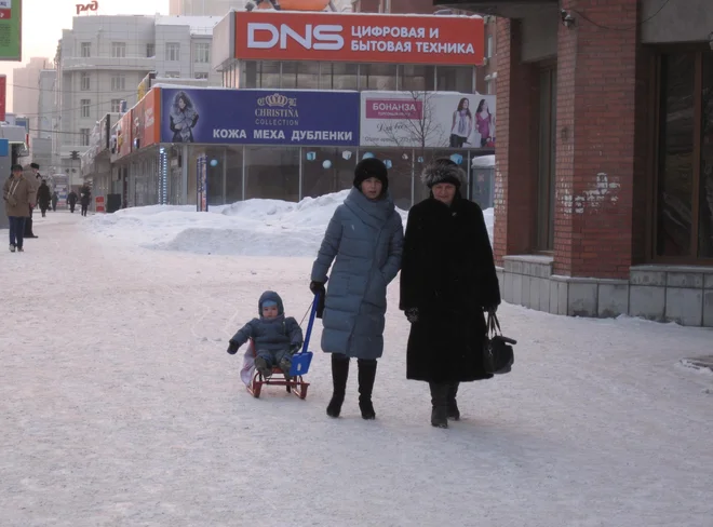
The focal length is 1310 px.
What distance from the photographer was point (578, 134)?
1430 centimetres

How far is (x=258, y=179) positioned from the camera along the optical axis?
155 ft

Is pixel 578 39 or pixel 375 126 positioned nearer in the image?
pixel 578 39

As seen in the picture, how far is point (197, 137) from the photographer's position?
46.5 meters

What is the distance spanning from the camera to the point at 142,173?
64.6 m

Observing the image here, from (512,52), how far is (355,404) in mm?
8766

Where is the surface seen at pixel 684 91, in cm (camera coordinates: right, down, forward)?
(355, -187, 1420)

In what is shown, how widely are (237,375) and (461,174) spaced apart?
2.78 m

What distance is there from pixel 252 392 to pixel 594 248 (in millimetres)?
6571

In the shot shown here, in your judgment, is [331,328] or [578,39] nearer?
[331,328]

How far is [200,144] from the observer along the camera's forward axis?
46.8 metres

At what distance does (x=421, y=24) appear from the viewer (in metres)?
48.5

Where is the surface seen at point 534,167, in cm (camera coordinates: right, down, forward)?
(221, -119, 1627)

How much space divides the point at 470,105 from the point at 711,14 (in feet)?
112

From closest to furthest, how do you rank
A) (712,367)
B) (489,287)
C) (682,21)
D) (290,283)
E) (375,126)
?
(489,287)
(712,367)
(682,21)
(290,283)
(375,126)

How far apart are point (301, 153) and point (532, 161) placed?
31111 millimetres

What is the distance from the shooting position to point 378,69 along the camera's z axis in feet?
160

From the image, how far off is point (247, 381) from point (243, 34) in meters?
40.4

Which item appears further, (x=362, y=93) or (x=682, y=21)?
(x=362, y=93)

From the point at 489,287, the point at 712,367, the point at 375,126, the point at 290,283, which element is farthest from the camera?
the point at 375,126

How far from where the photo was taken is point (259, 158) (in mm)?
47094

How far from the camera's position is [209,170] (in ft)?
155

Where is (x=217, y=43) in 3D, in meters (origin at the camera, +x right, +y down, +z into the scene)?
(-5.43, -8.60, 51.25)
